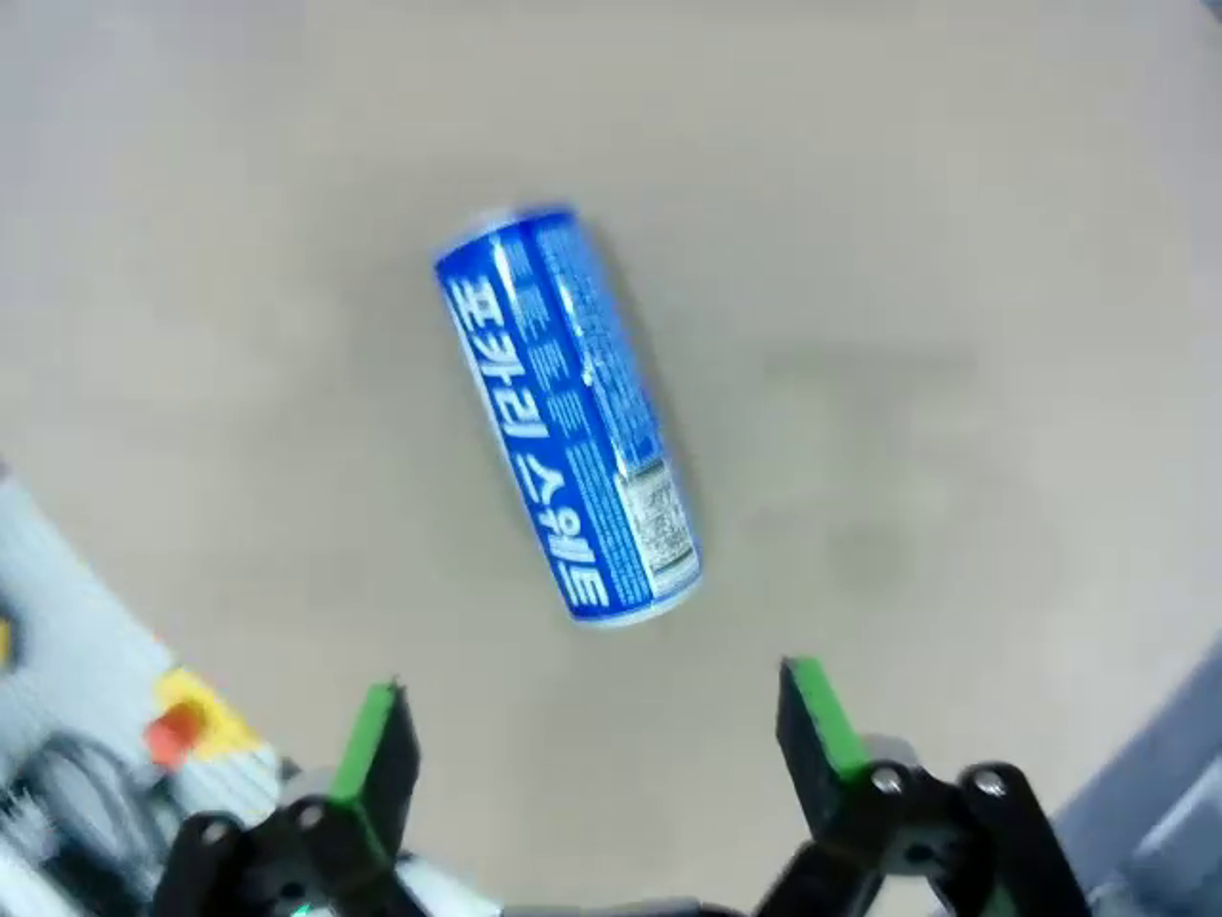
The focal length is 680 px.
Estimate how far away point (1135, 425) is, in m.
0.232
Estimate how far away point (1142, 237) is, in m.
0.215
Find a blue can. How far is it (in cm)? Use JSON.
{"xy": [524, 285], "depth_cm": 19.5}
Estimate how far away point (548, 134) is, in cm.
23.6
